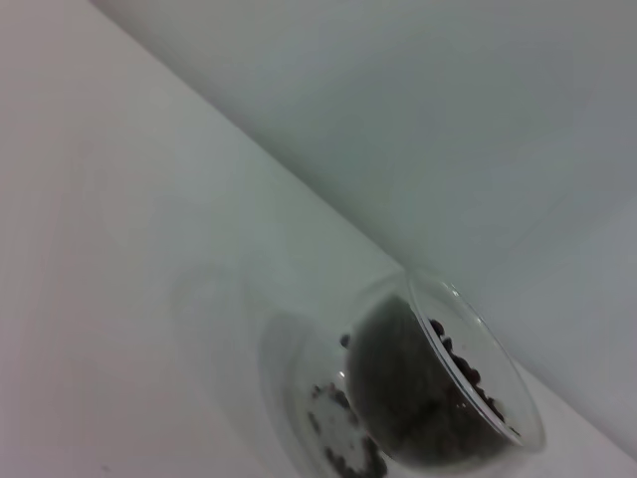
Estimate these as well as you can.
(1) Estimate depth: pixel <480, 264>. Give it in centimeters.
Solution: approximately 57cm
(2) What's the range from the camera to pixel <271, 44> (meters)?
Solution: approximately 0.41m
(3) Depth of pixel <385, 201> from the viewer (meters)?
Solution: approximately 0.51m
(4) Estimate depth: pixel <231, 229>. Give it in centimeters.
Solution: approximately 33cm
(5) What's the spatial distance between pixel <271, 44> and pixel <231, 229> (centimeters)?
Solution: approximately 15cm
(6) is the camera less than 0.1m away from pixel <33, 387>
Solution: no
